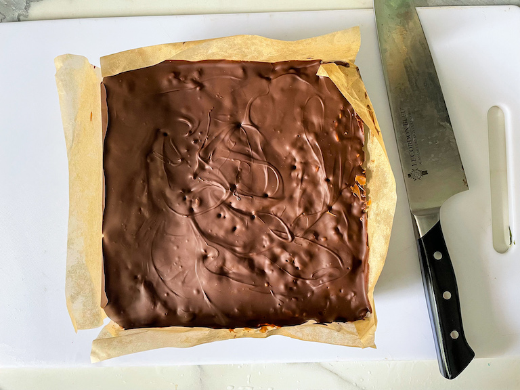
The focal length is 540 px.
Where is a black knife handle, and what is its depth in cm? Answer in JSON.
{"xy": [443, 303], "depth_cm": 41.7}
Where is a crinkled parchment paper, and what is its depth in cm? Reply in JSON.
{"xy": [91, 184], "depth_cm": 41.9}
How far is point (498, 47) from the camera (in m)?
0.450
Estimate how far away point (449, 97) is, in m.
0.446
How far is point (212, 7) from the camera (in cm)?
45.5
